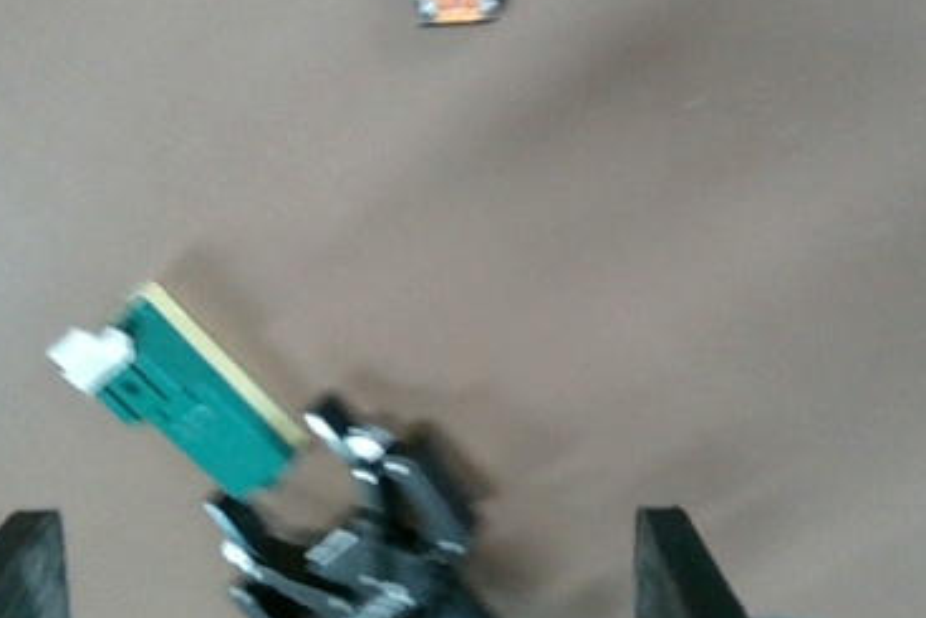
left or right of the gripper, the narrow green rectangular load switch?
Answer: left
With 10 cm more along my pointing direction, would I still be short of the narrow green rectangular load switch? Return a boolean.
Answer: true
